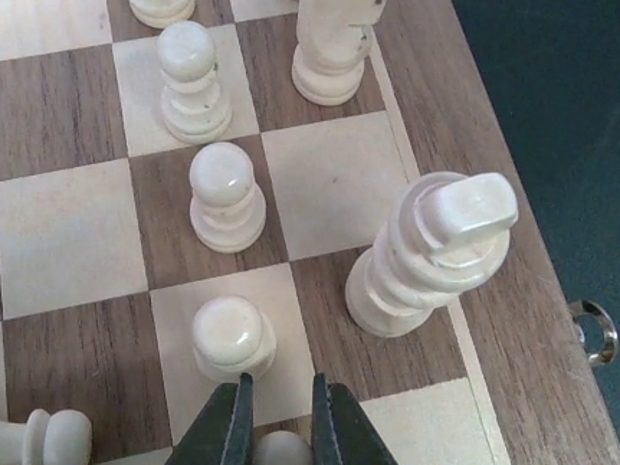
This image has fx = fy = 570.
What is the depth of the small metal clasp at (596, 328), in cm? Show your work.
Real size: about 1.4 cm
Opposite edges: (586, 300), (608, 363)
Apparent size = sqrt((608 - 586)^2 + (363 - 300)^2) = 67 px
Distance = focal length * real size / apparent size = 570 * 1.4 / 67 = 11.9 cm
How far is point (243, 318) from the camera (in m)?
0.088
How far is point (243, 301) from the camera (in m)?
0.090
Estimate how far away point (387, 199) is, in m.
0.124
